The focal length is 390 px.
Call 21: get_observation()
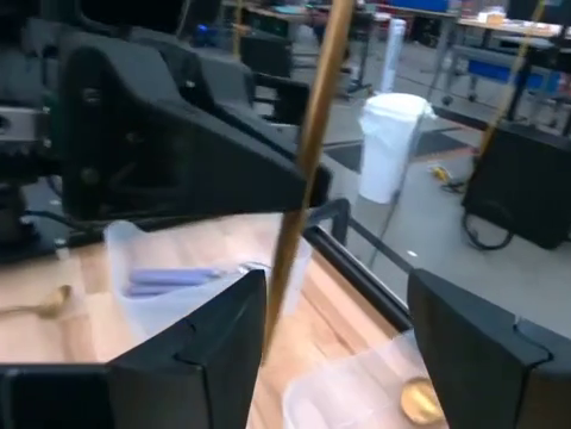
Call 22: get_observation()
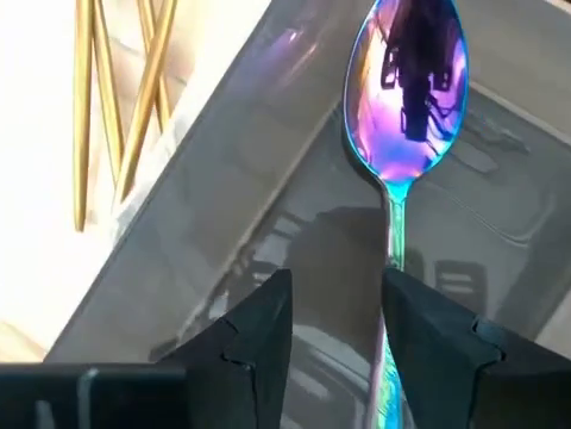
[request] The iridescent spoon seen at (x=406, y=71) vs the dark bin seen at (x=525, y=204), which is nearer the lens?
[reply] It looks like the iridescent spoon is nearer.
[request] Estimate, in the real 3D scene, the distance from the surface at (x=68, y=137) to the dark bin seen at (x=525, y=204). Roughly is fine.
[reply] 20 centimetres
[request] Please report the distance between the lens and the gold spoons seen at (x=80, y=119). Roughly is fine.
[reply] 18 centimetres or so.
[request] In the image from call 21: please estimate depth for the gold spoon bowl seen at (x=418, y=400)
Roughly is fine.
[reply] Somewhere near 34 centimetres.
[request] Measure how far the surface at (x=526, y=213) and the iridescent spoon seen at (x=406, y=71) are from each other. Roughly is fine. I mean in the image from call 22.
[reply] About 8 centimetres, straight-line.
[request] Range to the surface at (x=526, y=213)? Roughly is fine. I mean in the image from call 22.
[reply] That's 15 centimetres.
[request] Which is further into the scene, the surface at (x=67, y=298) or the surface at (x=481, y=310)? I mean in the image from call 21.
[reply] The surface at (x=67, y=298).
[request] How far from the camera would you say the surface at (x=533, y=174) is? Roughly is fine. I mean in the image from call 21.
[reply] Its depth is about 194 centimetres.
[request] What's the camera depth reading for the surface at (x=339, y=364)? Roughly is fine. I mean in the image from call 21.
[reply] Around 39 centimetres.
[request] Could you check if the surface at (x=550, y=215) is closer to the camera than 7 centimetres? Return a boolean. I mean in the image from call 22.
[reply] false
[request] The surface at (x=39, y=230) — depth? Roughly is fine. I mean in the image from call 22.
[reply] The camera is 18 centimetres from the surface at (x=39, y=230).
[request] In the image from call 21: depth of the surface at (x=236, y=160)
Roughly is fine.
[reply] About 11 centimetres from the camera.
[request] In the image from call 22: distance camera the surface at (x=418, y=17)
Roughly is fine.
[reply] Roughly 12 centimetres from the viewpoint.
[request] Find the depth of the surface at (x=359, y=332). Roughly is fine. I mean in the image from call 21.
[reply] 43 centimetres.
